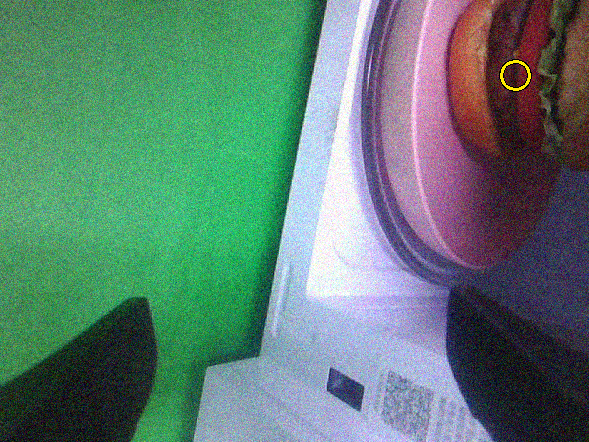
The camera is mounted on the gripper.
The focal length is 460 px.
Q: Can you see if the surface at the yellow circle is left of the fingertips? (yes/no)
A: No.
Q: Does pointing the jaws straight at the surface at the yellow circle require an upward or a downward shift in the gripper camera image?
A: Up.
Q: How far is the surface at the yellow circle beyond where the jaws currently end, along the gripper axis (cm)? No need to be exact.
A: 15 cm.
